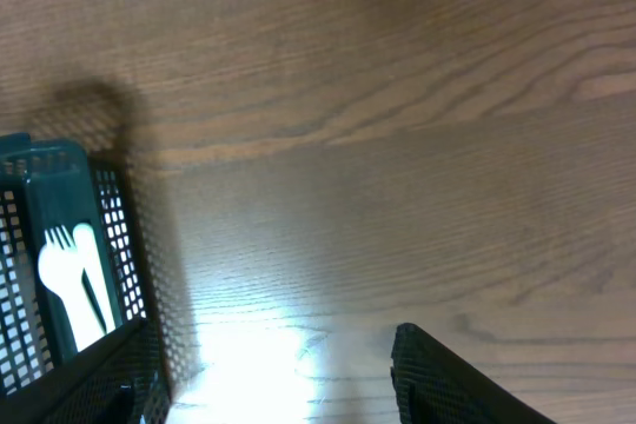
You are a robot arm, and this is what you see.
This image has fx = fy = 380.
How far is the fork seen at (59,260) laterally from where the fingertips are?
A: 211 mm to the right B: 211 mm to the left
B
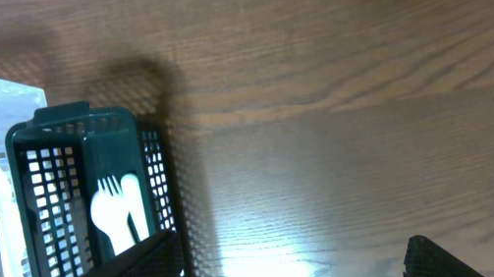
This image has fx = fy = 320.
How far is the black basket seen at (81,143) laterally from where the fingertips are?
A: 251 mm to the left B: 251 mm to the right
A
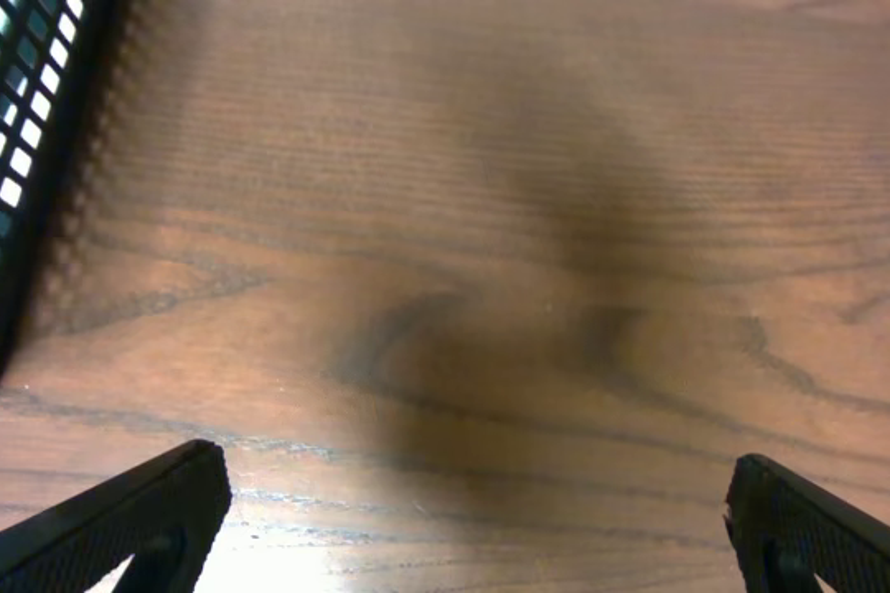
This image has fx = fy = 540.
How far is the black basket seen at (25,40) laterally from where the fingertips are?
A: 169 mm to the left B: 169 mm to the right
A
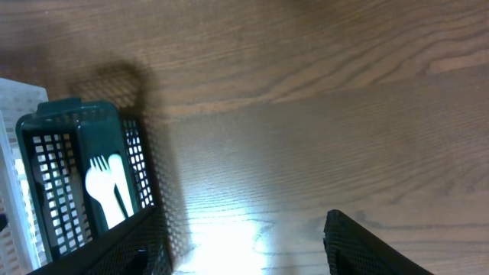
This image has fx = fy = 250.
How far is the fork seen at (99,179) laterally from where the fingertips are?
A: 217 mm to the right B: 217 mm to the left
B
